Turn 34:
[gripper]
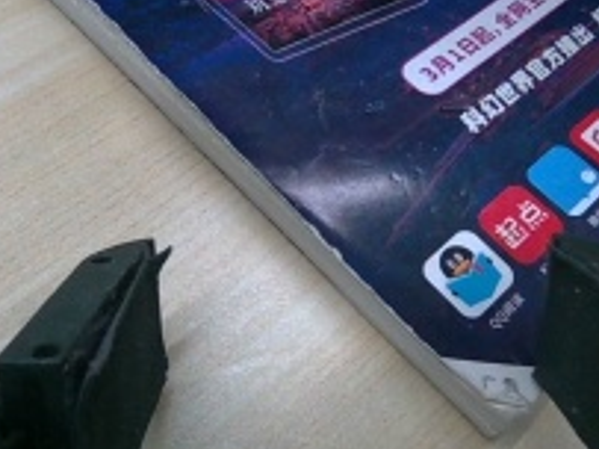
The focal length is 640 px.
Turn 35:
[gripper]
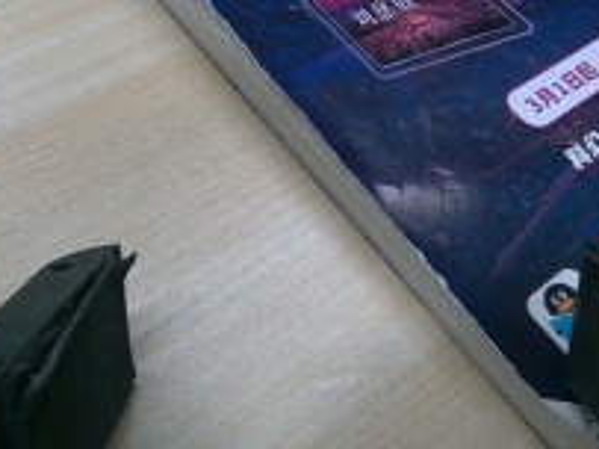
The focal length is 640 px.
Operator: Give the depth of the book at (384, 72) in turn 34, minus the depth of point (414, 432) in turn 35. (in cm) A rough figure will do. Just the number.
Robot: 3
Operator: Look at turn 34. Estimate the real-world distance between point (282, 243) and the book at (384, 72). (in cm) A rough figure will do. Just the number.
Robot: 4
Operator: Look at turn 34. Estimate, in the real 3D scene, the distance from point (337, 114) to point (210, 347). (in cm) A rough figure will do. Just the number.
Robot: 5
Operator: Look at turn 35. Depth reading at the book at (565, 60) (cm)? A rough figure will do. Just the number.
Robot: 14
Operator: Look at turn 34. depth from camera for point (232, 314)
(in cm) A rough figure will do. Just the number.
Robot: 12
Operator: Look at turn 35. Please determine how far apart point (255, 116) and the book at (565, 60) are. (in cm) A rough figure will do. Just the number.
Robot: 7
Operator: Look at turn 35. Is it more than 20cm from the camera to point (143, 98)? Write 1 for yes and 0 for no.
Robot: 0
